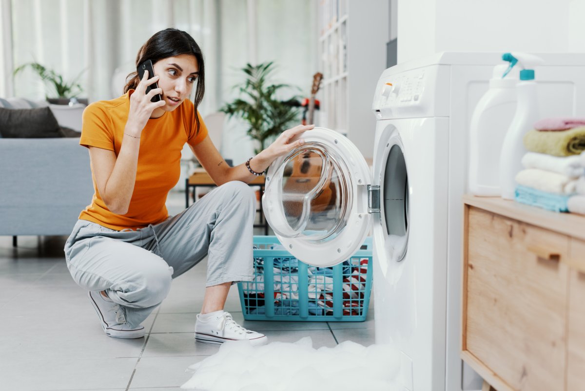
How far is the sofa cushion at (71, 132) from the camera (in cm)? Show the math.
Opposite edges: (60, 129), (80, 134)
Physical size ≈ 14.2 cm
Apparent size = √((80 - 60)² + (134 - 129)²) = 21 px
Focal length ≈ 590 px
Distance = focal length × physical size / apparent size = 590 × 14.2 / 21 = 399.0 cm
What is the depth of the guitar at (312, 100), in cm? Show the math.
Opposite edges: (315, 73), (308, 124)
Physical size ≈ 36.7 cm
Apparent size = √((315 - 308)² + (124 - 73)²) = 51 px
Distance = focal length × physical size / apparent size = 590 × 36.7 / 51 = 424.6 cm
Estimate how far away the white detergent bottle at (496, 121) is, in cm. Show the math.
Opposite edges: (502, 64), (477, 195)
Physical size ≈ 27.3 cm
Apparent size = √((502 - 477)² + (195 - 64)²) = 133 px
Distance = focal length × physical size / apparent size = 590 × 27.3 / 133 = 121.1 cm
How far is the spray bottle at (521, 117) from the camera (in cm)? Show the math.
Opposite edges: (516, 53), (512, 199)
Physical size ≈ 27.9 cm
Apparent size = √((516 - 512)² + (199 - 53)²) = 146 px
Distance = focal length × physical size / apparent size = 590 × 27.9 / 146 = 112.7 cm
